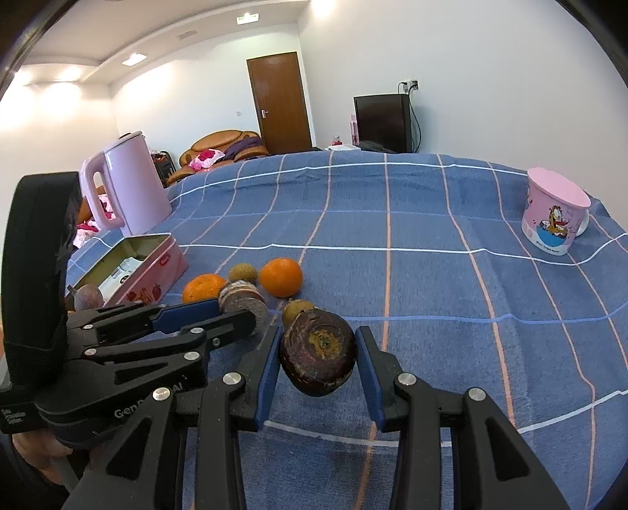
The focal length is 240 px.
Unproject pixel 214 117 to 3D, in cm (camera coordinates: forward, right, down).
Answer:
(321.0, -171.6, -256.6)

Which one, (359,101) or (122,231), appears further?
(359,101)

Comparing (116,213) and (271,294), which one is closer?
(271,294)

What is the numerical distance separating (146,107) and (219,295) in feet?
15.525

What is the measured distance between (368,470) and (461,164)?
0.386 meters

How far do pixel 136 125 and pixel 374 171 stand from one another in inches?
185.12

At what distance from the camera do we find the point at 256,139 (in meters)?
3.135

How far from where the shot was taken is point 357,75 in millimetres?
1733

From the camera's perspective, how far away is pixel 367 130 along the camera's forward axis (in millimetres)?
1695

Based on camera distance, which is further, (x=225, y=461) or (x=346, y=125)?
(x=346, y=125)

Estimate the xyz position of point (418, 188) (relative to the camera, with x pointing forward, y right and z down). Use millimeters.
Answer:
(310, 145, -116)

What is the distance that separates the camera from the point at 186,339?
10.2 centimetres

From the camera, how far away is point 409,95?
4.054 ft

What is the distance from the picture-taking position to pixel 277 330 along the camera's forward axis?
0.113 m

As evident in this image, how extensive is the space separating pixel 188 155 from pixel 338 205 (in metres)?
3.831

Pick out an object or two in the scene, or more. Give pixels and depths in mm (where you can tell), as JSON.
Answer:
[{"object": "pink kettle", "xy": [126, 188], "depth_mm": 349}, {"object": "pink cartoon mug", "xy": [555, 213]}, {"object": "round dark brown fruit", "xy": [319, 352], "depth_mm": 100}]

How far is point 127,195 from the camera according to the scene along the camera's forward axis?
35.8cm

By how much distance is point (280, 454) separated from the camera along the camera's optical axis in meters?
0.106
